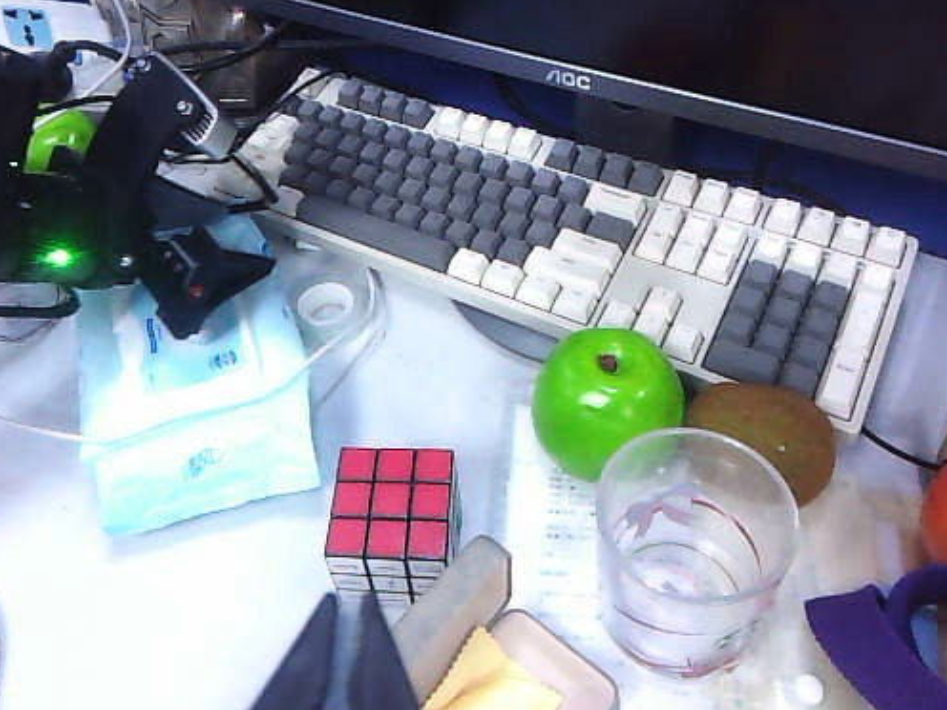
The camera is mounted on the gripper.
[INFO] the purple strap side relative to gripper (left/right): Right.
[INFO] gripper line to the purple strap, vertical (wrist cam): Down: 22.7 centimeters.
